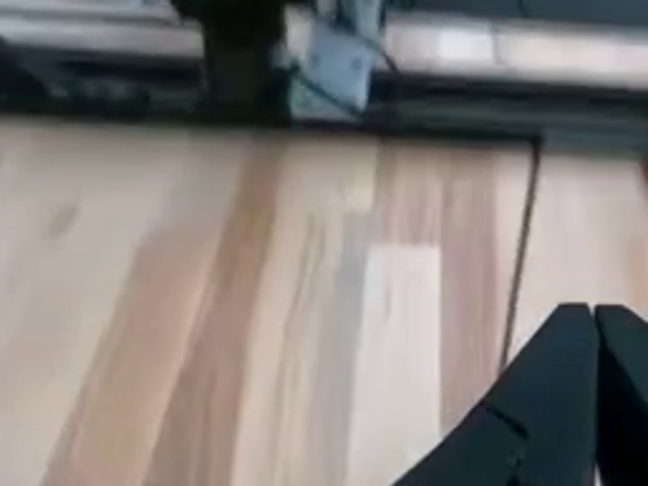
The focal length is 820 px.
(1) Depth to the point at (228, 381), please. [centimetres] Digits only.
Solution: 43.7
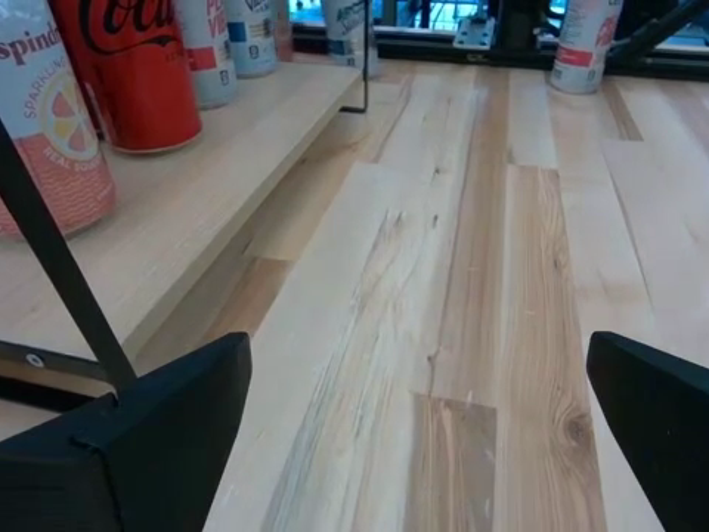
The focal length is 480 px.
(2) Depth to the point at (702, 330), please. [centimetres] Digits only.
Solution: 26.1
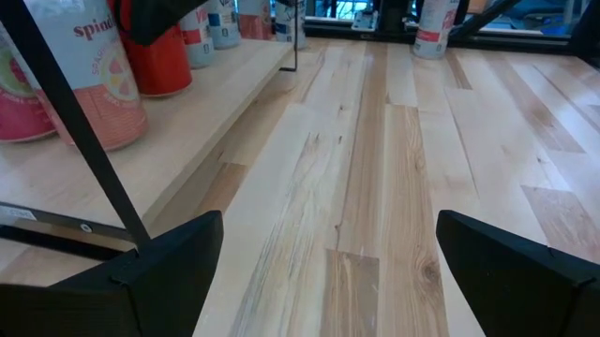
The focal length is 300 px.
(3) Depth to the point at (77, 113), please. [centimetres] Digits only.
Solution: 13.6
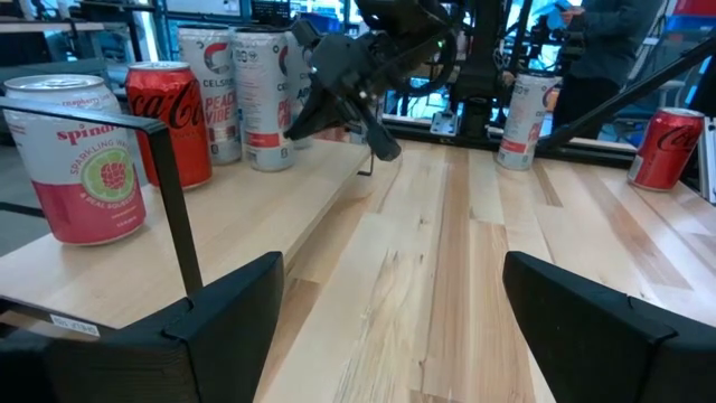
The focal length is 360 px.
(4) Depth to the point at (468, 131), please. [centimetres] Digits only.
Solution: 70.4
